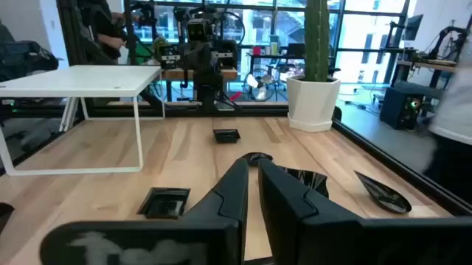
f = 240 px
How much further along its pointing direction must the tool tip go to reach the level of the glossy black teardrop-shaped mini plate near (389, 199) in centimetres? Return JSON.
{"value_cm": 21.6}
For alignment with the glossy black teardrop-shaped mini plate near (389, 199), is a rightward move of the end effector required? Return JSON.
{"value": true}
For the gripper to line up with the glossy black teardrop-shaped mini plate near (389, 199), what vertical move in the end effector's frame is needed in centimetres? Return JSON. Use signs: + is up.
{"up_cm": -17.5}
